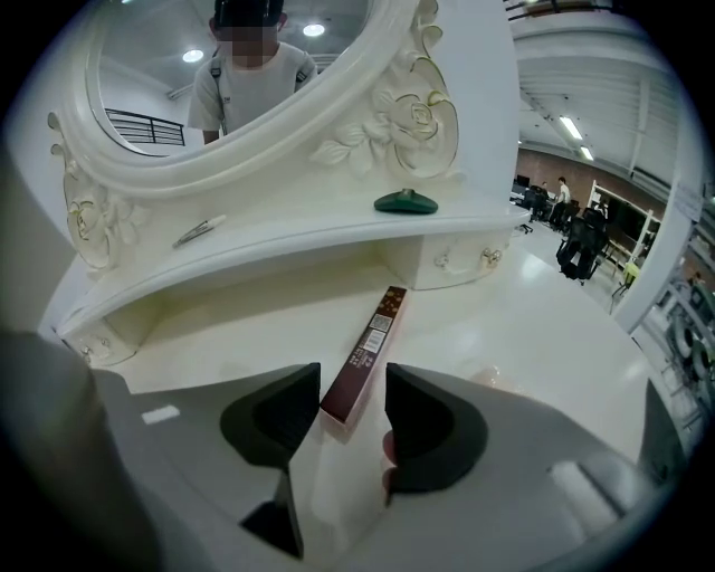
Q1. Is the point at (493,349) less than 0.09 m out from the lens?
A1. No

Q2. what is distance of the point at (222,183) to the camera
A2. 0.145 m

